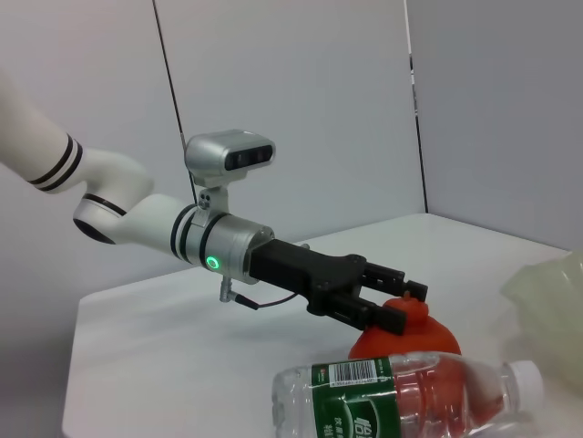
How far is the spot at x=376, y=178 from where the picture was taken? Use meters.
I'd say 0.940 m.
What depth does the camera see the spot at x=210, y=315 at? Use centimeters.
Estimated at 65.8 cm.
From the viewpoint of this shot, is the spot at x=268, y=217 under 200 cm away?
yes
